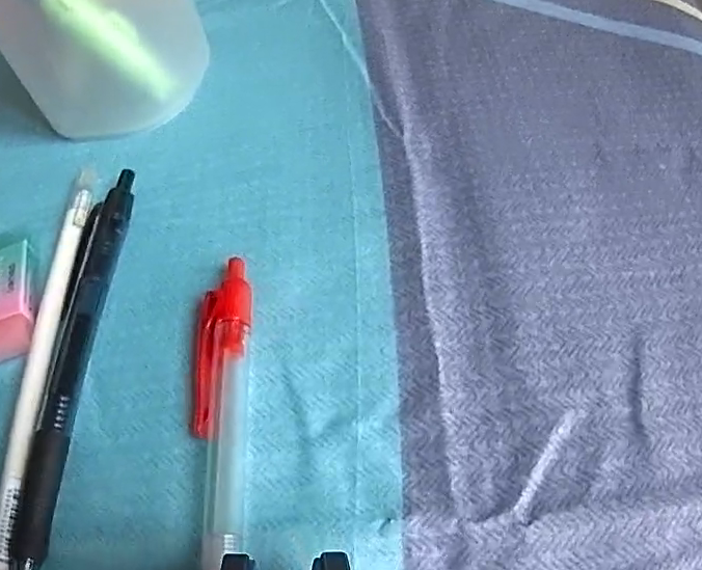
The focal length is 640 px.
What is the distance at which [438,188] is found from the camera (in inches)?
7.63

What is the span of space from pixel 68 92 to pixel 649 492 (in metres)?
0.22

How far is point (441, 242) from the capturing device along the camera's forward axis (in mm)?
182

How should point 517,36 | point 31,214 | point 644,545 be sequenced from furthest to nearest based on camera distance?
point 517,36, point 31,214, point 644,545

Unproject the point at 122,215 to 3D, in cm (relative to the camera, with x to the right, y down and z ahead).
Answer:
(-7.4, -2.5, 20.0)

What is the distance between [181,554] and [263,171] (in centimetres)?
12.3

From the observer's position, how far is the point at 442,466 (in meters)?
0.14

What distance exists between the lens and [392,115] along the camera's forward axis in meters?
0.21

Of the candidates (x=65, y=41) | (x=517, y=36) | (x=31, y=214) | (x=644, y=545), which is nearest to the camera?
(x=644, y=545)

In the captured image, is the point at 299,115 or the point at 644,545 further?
the point at 299,115

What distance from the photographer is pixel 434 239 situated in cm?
18.2

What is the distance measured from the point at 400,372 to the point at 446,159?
0.08 meters

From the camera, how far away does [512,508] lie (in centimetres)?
13.6

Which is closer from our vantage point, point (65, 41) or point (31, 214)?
point (65, 41)

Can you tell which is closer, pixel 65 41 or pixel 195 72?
pixel 65 41

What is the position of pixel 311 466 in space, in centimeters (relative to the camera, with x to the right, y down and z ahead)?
(-0.9, 4.3, 14.8)

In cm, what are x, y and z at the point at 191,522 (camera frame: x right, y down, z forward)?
(-3.8, 5.7, 14.3)

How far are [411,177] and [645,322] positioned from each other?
82 mm

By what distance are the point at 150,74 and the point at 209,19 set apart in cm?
7.2

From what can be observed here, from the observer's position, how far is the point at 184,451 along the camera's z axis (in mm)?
154

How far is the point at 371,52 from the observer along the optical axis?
23.6cm

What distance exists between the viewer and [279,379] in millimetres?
163

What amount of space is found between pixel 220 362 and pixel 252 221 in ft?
0.17
